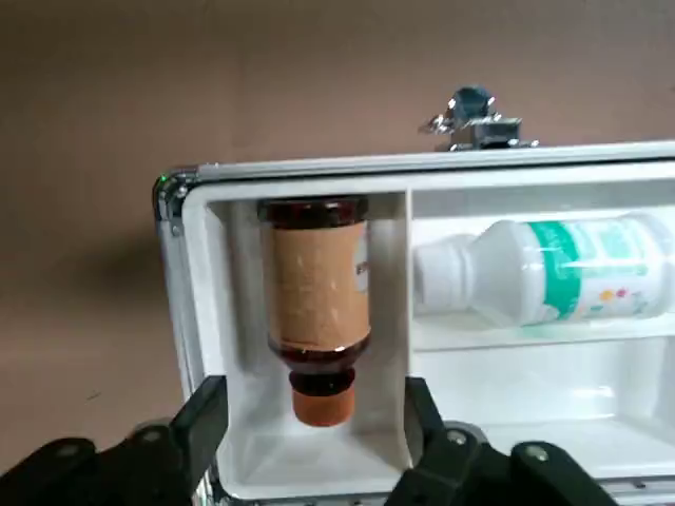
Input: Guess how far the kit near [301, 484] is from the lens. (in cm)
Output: approximately 18.3 cm
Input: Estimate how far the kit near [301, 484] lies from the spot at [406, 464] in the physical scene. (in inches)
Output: approximately 2.0 in
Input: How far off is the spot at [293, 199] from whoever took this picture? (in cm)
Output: approximately 15.4 cm
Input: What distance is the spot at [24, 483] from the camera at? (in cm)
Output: approximately 8.7 cm
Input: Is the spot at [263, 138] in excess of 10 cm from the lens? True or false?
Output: true
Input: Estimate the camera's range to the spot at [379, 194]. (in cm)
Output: approximately 18.6 cm
